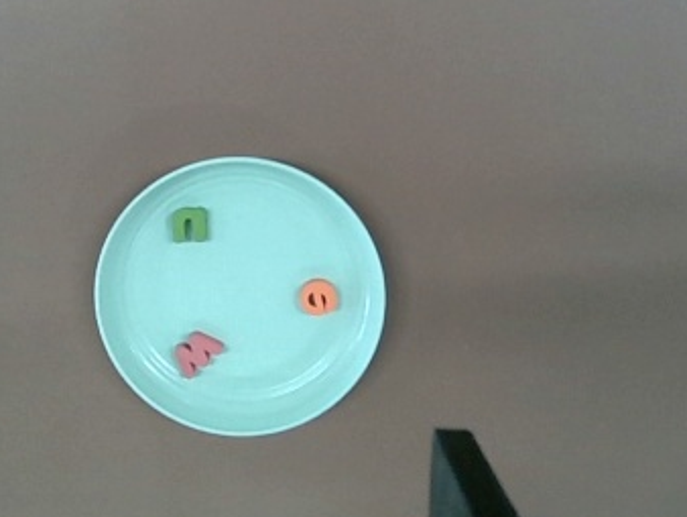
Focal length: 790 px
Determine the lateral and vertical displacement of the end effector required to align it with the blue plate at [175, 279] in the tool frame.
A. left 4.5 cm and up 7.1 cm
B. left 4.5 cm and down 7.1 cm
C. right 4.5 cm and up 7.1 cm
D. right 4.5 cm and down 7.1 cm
B

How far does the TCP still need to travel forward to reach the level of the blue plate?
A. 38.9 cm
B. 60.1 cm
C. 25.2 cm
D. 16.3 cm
A

